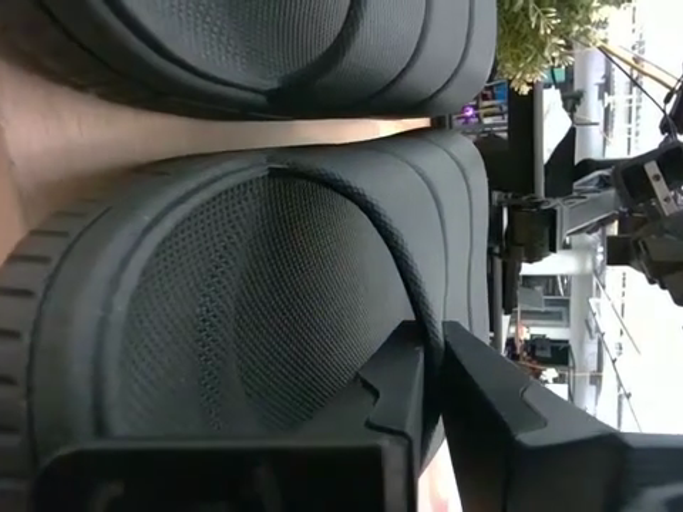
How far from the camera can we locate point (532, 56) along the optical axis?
36.9cm

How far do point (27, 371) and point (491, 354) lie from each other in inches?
2.90

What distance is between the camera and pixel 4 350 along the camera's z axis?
7.1 centimetres

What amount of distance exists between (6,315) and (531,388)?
80 millimetres

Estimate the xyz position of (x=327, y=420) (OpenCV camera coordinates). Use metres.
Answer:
(-0.002, 0.022, 0.061)

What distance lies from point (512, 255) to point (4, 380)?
0.596 m

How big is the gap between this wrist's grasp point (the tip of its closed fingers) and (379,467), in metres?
0.076

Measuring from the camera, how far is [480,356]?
0.081m

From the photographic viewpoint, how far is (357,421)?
0.061 m

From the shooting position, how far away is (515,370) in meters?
0.075

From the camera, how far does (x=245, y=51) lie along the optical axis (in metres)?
0.091

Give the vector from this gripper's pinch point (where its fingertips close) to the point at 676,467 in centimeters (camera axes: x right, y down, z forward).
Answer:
(0.5, -0.4, -7.5)

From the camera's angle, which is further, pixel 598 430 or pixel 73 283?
pixel 73 283

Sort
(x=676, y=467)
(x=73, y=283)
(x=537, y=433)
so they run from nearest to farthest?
1. (x=676, y=467)
2. (x=537, y=433)
3. (x=73, y=283)

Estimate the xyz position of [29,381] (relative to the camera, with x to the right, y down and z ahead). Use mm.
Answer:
(-45, 18, 71)

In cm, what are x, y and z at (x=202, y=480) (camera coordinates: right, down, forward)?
(-1.0, 1.7, 3.6)

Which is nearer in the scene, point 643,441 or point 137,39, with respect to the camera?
point 643,441

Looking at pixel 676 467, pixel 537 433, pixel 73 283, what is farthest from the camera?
pixel 73 283

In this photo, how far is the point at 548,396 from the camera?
6.5cm

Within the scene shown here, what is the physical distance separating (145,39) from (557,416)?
8.3 cm

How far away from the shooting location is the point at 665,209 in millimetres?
376

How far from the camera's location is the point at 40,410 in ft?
0.233

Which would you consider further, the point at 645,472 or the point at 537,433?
the point at 537,433

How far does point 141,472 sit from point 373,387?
4.0cm

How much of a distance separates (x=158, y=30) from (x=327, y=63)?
1.55 inches
